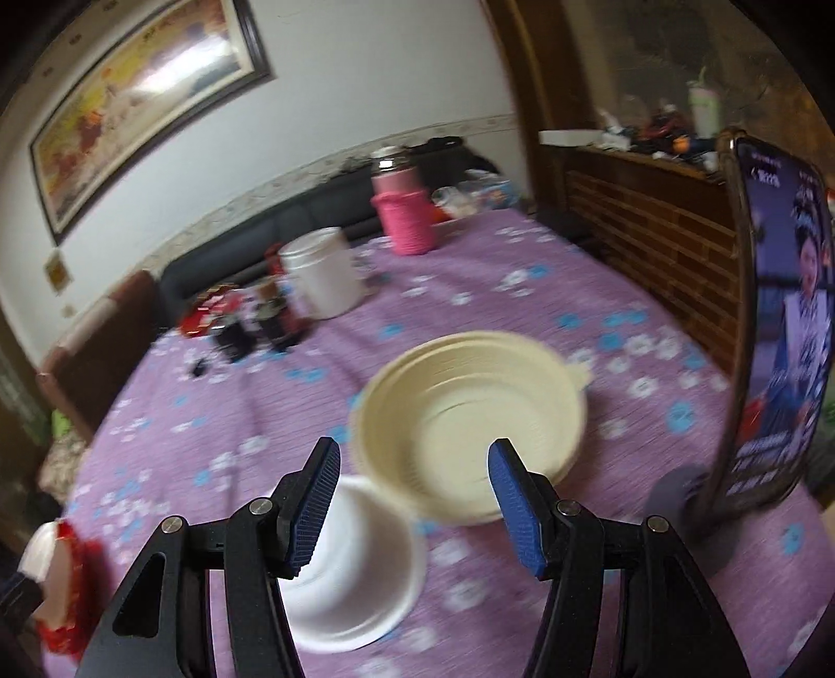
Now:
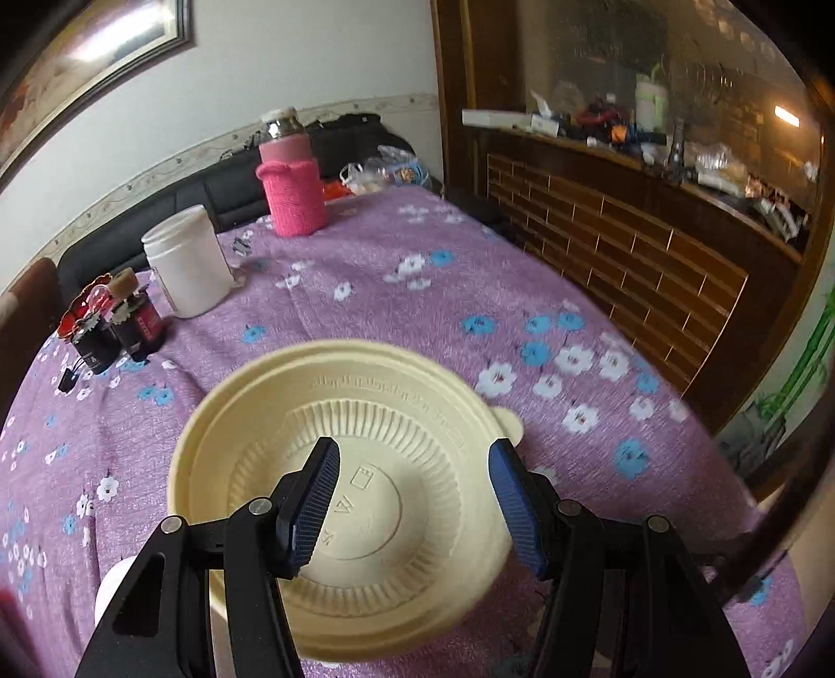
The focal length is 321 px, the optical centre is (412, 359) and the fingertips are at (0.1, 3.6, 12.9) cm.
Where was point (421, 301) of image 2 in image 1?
[526, 304]
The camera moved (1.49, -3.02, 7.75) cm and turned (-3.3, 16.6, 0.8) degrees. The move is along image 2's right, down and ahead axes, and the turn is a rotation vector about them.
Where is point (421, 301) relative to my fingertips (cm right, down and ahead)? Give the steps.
Match in image 1: (526, 304)
Lens distortion: too large to triangulate
Estimated depth ≈ 26.3 cm
Right of the camera ≈ 0.8 cm
Down from the camera ≈ -4.9 cm
Offset = (right, down, depth) - fingertips = (0.8, -4.9, 26.3) - (0.1, 3.6, 12.9) = (0.7, -8.5, 13.4) cm
Between the fingers? no
